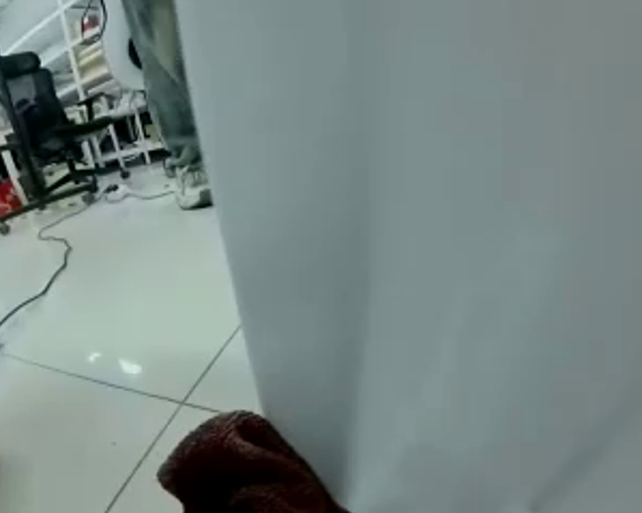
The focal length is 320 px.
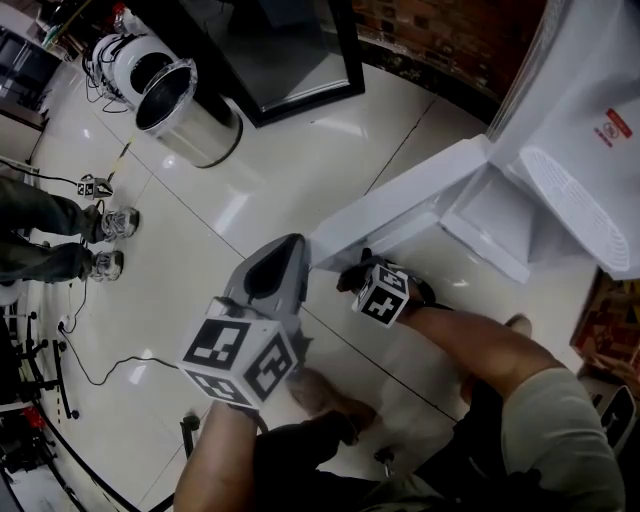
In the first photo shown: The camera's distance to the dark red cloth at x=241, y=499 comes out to 7.5 cm.
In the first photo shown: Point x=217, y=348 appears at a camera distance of 34.3 cm.
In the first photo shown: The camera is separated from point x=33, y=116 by 157.0 cm.
